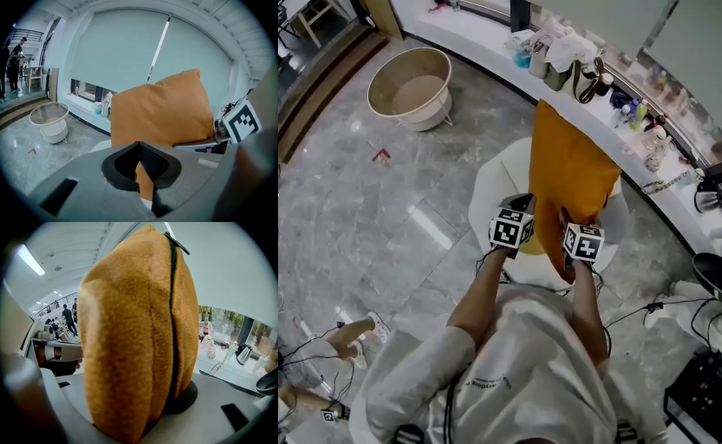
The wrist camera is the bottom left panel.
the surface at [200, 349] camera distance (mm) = 614
